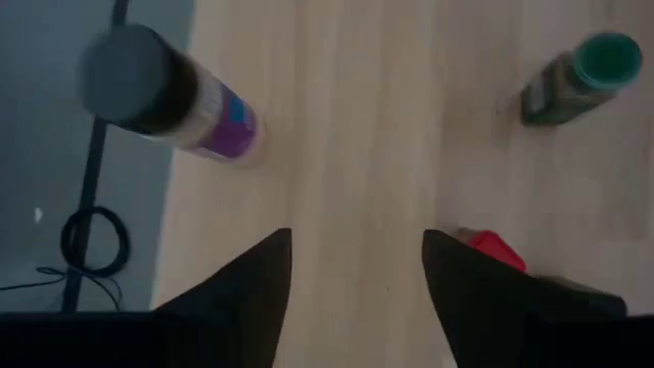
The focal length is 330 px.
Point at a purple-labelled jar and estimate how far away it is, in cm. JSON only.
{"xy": [150, 92], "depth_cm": 13.4}
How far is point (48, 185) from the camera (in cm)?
142.4
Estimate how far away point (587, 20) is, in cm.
35.3
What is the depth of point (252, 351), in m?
0.069
